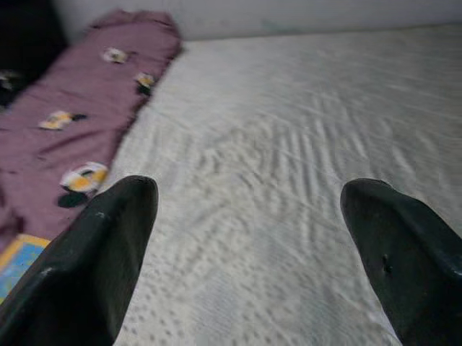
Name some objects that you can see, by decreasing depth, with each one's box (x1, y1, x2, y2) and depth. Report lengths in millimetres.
- purple blanket: [0, 11, 180, 252]; 737 mm
- blue and yellow book: [0, 234, 50, 303]; 453 mm

